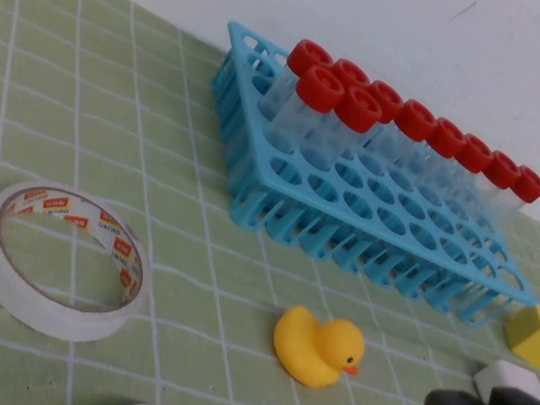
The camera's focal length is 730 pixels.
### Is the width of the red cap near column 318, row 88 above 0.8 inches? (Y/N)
Y

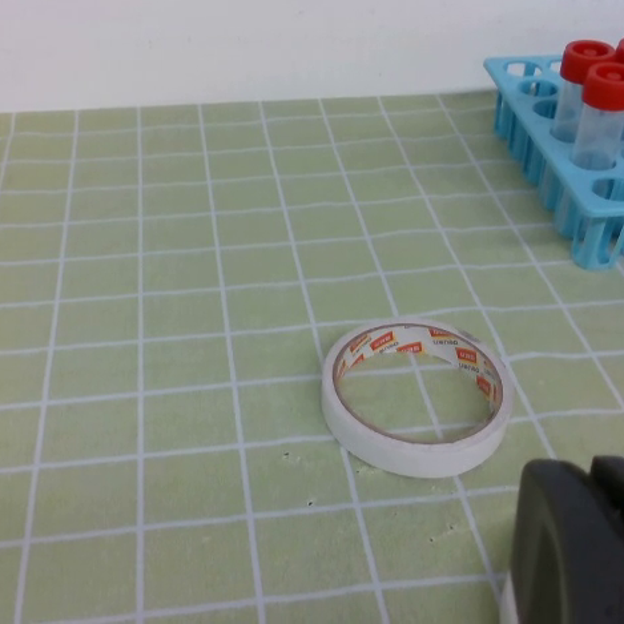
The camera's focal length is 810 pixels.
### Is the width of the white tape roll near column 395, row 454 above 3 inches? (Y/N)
Y

